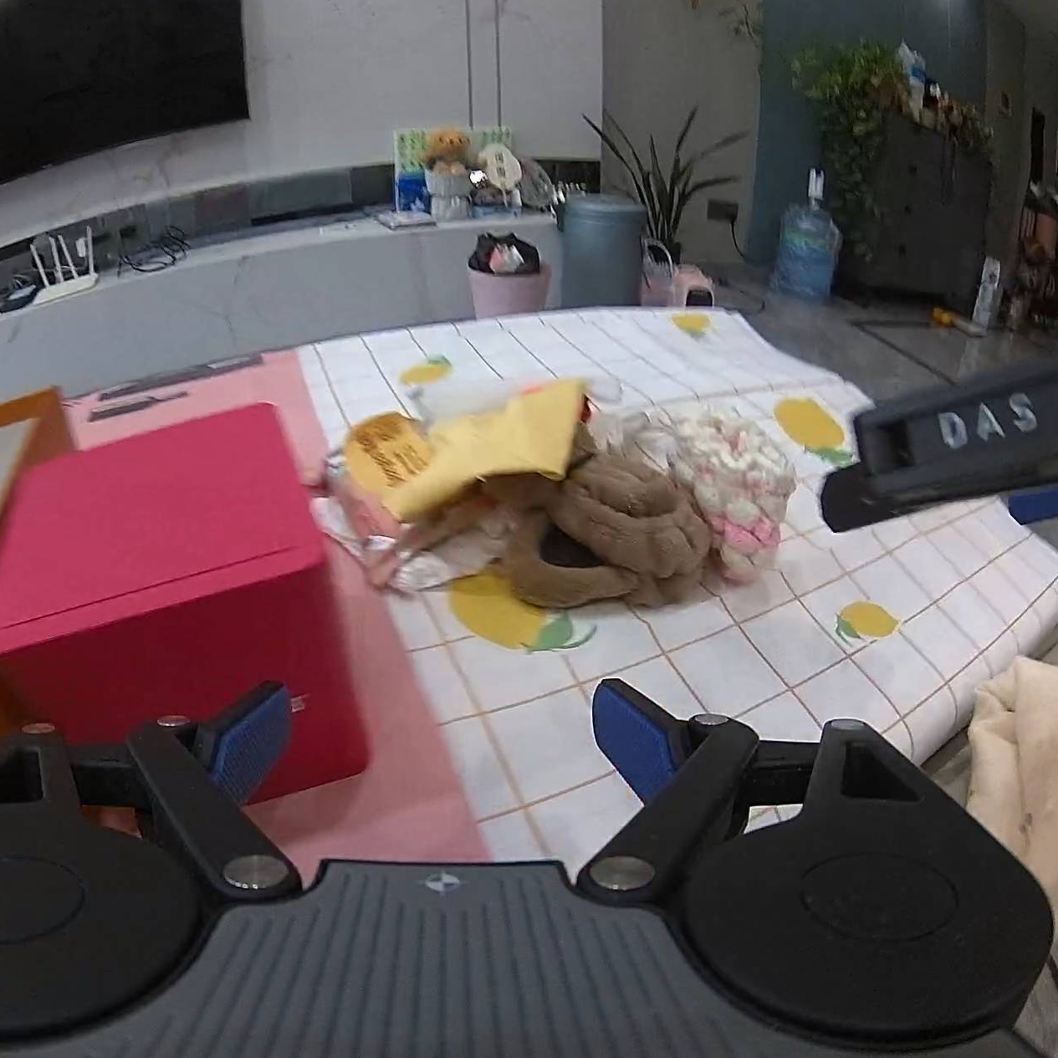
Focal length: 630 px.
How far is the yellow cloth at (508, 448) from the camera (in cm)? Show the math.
Actual size ≈ 11.2 cm
Edge pixels: (386, 493), (577, 423)
Apparent size = sqrt((577 - 386)^2 + (493 - 423)^2) = 203 px
Distance = focal length * actual size / apparent size = 630 * 11.2 / 203 = 34.8 cm
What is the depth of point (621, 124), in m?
1.79
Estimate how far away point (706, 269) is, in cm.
224.3
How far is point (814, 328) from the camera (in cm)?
189.6
